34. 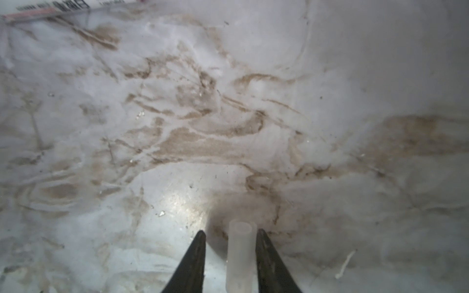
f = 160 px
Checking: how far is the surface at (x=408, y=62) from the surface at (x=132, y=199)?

The real-world distance between the surface at (x=408, y=62) and the surface at (x=132, y=199) is approximately 16.9 cm.

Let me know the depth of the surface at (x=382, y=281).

The distance from the camera to the surface at (x=382, y=281) comes out to 9.0 cm.

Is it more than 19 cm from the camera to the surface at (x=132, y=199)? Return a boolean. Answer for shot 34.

False

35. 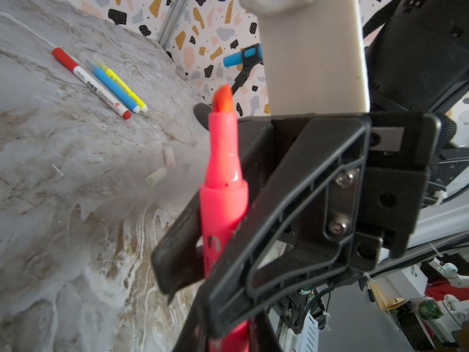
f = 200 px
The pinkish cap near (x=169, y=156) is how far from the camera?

The camera depth at the pinkish cap near (x=169, y=156) is 37.4 cm.

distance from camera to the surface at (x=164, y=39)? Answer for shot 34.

From where the picture was taken, the surface at (x=164, y=39) is about 9.6 cm away.

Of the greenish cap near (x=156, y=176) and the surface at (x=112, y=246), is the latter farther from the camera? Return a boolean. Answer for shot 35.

False

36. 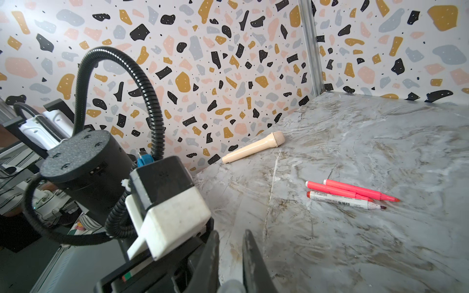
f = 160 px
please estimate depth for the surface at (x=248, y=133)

Relative to the camera, the surface at (x=248, y=133) sits at a depth of 75.4 cm.

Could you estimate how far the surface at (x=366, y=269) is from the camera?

The distance from the camera to the surface at (x=366, y=269) is 24.6 cm.

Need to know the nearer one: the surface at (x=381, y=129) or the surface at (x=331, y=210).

Of the surface at (x=381, y=129) and the surface at (x=331, y=210), the shallower in depth is the surface at (x=331, y=210).

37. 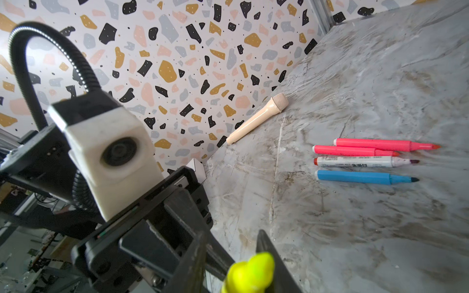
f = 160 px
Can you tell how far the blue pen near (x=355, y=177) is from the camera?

The camera is separated from the blue pen near (x=355, y=177) by 24.6 cm.

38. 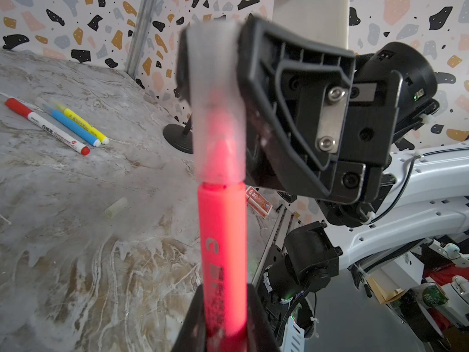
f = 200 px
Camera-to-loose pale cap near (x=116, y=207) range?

The loose pale cap near (x=116, y=207) has a depth from the camera of 32.3 cm.

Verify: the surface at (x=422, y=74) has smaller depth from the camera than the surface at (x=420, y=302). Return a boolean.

True

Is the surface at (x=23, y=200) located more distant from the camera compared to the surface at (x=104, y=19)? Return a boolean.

False

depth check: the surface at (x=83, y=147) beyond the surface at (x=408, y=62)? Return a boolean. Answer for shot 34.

True

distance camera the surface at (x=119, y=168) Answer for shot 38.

The surface at (x=119, y=168) is at a depth of 38.5 cm.

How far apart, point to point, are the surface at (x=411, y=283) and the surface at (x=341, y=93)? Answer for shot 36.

distance from the surface at (x=411, y=283) to the surface at (x=341, y=93) is roughly 62.6 cm

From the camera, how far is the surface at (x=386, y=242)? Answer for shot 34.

The z-distance from the camera to the surface at (x=386, y=242) is 8.9 cm.

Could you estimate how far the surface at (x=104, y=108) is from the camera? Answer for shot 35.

The surface at (x=104, y=108) appears at a camera distance of 33.7 cm.

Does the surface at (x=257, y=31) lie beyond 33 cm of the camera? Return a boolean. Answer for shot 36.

True

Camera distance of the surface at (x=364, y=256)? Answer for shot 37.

The photo places the surface at (x=364, y=256) at a depth of 20.0 cm.

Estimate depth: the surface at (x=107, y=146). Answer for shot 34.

Relative to the camera, the surface at (x=107, y=146) sits at a depth of 10.5 cm.

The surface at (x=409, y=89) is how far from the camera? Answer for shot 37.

The depth of the surface at (x=409, y=89) is 27.7 cm.

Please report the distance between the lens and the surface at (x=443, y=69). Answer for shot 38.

The depth of the surface at (x=443, y=69) is 46.9 cm.

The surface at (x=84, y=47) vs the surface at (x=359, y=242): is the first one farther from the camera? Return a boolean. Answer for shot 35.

True

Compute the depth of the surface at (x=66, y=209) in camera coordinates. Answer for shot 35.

From the lens, the surface at (x=66, y=209) is about 21.1 cm away.

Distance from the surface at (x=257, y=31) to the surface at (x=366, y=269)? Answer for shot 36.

In the real scene, the surface at (x=366, y=269) and the surface at (x=257, y=31) are separated by 69.9 cm, point to point.

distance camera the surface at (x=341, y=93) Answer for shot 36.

Looking through the camera, the surface at (x=341, y=93) is about 67.4 cm away.

